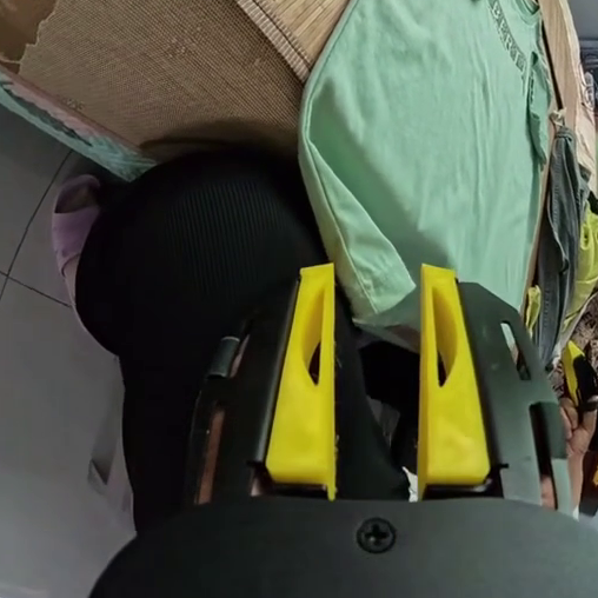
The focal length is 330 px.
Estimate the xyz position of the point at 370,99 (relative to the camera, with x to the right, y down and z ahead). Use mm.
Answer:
(38, -120, 175)

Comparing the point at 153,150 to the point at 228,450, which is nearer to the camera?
the point at 228,450

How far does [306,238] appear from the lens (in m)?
0.18

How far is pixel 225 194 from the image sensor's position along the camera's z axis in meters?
0.17

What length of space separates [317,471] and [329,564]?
2.1 cm

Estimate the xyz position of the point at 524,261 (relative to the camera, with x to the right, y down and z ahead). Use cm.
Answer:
(39.5, -6.3, 49.2)

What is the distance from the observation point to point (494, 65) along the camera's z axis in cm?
30.9

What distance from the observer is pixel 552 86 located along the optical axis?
22.39 inches

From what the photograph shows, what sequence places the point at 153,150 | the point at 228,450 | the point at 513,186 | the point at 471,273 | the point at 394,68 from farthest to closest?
the point at 513,186 → the point at 471,273 → the point at 153,150 → the point at 394,68 → the point at 228,450

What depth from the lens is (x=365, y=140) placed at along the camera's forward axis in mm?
179

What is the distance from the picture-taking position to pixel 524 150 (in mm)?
424

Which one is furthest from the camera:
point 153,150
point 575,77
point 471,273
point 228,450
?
point 575,77

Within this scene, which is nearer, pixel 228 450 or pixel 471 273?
pixel 228 450

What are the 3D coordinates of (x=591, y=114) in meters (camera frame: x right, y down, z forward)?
(1.476, -0.975, 1.099)

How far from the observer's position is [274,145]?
18.9cm

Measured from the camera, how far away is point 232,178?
17.4 cm

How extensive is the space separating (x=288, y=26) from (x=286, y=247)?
114mm

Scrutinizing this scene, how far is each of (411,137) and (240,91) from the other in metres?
0.12

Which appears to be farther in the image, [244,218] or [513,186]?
[513,186]

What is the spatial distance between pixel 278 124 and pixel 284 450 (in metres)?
0.17

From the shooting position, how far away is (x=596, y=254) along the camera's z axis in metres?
0.58

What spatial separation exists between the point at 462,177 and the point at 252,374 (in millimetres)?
290

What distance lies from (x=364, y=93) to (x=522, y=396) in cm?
18.0
